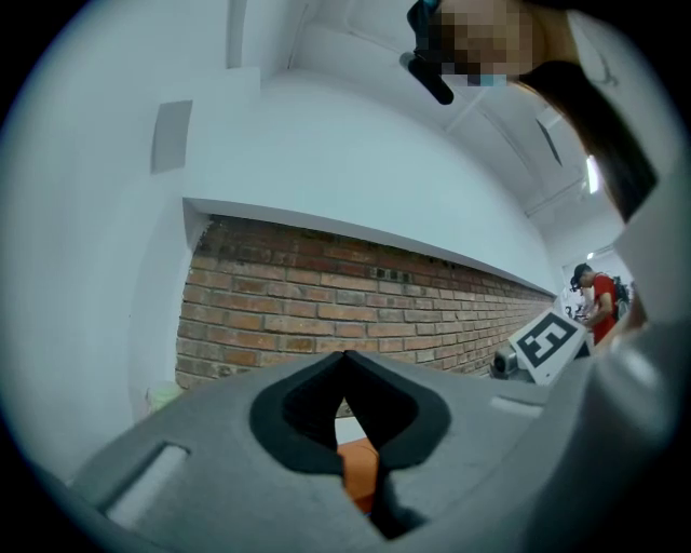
Estimate the camera's range to pixel (x=456, y=239). -> 72.0 cm or so.
What distance separates pixel (x=322, y=267) from the camera? -> 60.8 cm from the camera.
Give me the depth of pixel (x=489, y=200). -> 115.8 cm.
Is pixel (x=288, y=170) nearer the camera than pixel (x=443, y=361), or is it the reverse? -> It looks like pixel (x=288, y=170) is nearer.
i need the depth for pixel (x=326, y=253) -> 62.9 cm from the camera.
